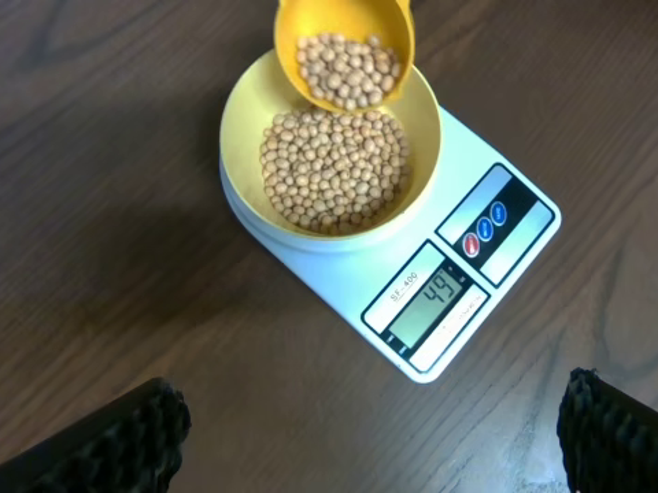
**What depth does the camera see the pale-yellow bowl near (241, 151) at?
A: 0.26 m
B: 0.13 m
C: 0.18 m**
A

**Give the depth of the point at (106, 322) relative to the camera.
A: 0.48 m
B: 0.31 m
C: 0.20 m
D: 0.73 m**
B

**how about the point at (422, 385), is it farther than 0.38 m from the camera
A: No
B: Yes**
A

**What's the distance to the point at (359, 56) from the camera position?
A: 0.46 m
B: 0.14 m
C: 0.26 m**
C

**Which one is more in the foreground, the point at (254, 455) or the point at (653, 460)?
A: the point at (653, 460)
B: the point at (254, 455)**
A

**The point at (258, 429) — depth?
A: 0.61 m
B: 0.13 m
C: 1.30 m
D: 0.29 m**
D

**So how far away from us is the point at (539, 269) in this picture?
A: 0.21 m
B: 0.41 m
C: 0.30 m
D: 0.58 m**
C

